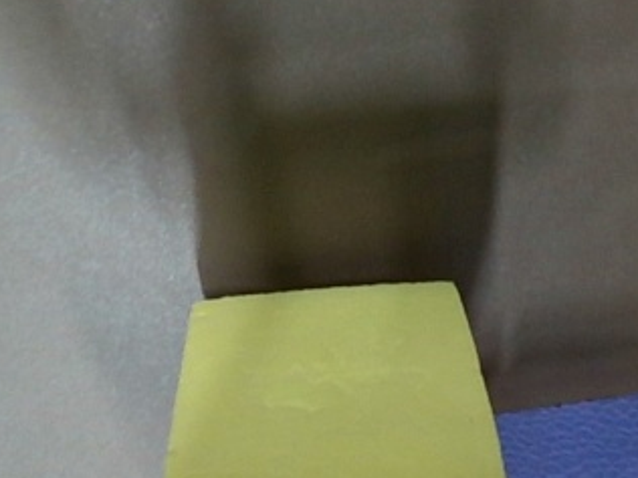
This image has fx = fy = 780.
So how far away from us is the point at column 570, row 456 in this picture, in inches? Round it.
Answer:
8 inches.
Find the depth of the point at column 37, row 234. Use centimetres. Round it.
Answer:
That's 17 centimetres.
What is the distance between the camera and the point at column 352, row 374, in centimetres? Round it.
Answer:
Somewhere near 14 centimetres.
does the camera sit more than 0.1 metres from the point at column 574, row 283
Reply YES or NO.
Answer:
YES
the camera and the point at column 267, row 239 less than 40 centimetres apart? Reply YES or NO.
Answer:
YES
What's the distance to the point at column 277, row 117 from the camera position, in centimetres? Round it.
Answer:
16 centimetres or so.
